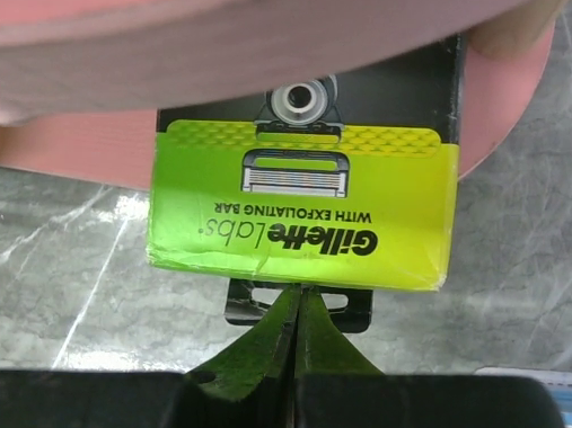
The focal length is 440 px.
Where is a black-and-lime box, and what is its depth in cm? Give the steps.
Pixel: (319, 179)
Endpoints: (157, 148), (457, 164)
Apparent size = √((457 - 157)² + (164 - 148)²) = 300 px
True size ≈ 9.6 cm
Depth = focal length × true size / apparent size = 440 × 9.6 / 300 = 14.1 cm
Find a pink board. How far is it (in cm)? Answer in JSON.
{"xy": [100, 148], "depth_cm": 21.1}
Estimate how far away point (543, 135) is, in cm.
20.5
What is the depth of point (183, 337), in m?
0.231
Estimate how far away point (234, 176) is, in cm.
14.2
